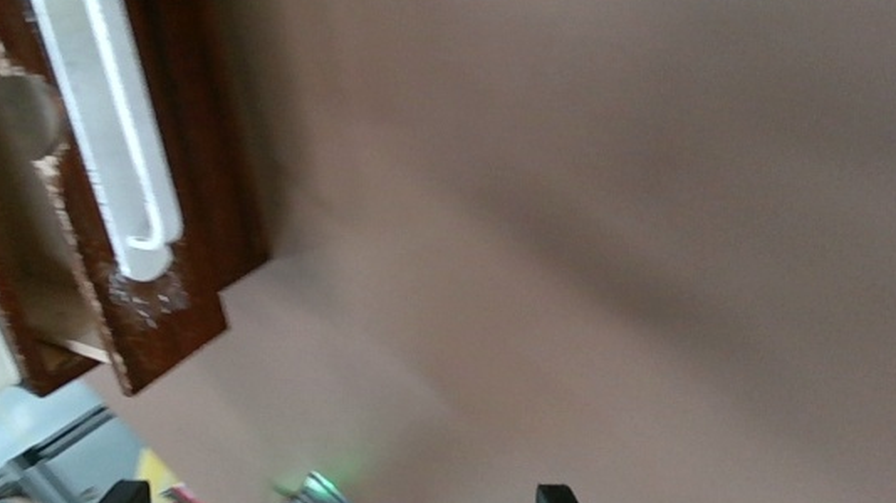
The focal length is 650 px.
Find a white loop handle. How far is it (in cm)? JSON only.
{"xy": [98, 94], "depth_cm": 34.3}
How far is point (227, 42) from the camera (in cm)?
48.0
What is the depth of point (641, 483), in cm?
43.5
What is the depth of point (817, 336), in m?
0.323
